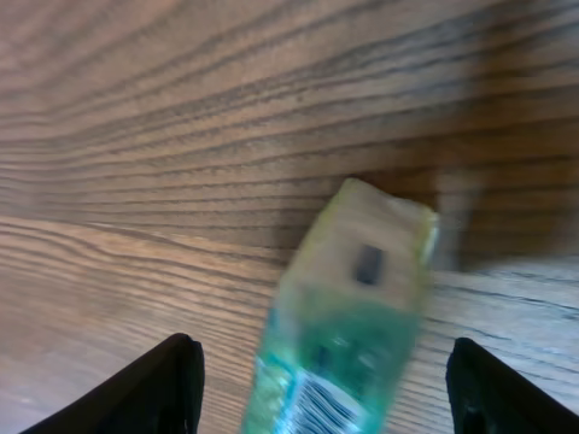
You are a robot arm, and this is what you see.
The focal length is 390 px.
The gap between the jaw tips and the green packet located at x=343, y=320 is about 12 millimetres.
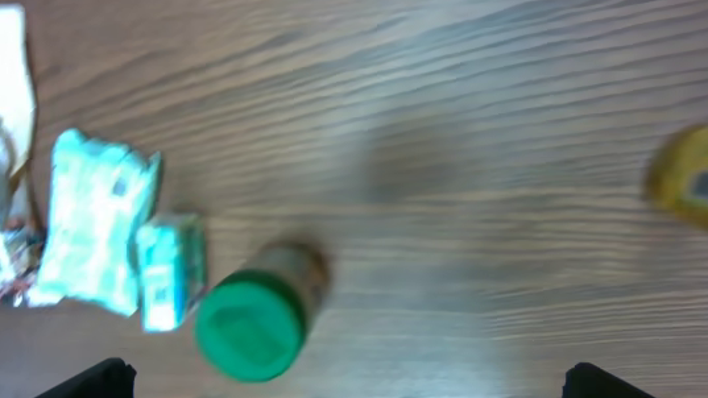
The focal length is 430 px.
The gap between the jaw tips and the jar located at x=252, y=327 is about 171 millimetres.
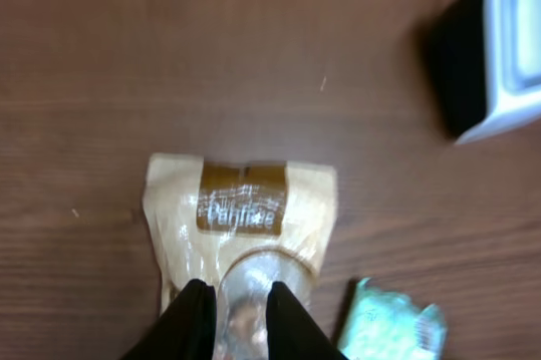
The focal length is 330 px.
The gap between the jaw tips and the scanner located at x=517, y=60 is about 280 millimetres.
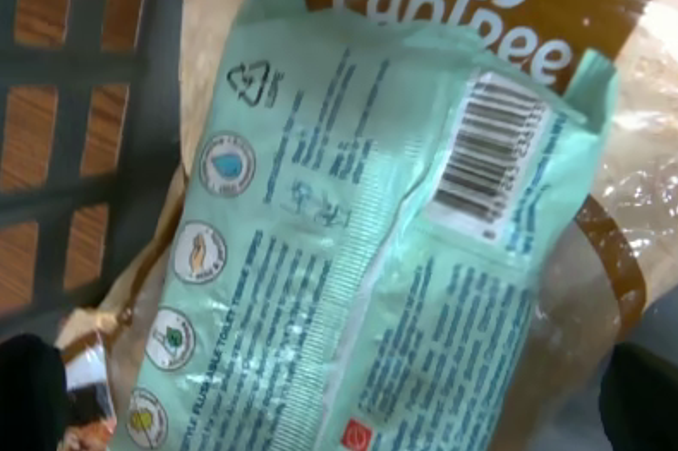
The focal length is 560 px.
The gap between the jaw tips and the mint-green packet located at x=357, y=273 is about 19 millimetres.
